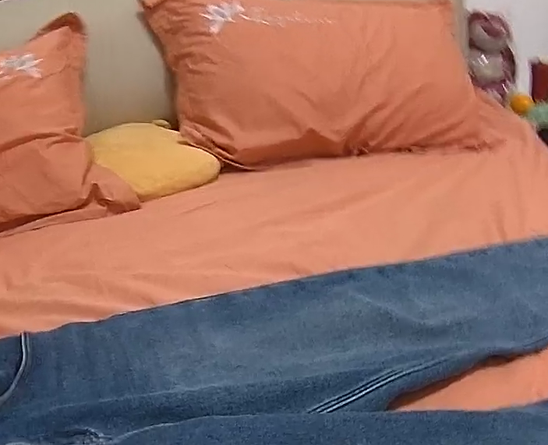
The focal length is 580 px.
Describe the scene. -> A pair of blue denim jeans lies across a bed with an orange sheet. Two matching orange pillows with white decoration rest against a beige headboard, with a yellow cushion between them. At the upper right, beyond the bed, there is a pink plush-like object and some other small colourful items.
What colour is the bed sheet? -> Orange
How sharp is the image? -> It is somewhat soft and blurry, with little fine detail.
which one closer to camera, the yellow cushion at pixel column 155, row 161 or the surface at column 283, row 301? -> The surface at column 283, row 301.
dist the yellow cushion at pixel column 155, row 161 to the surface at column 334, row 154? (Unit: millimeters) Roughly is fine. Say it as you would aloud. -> Three hundred thirty-three millimetres.
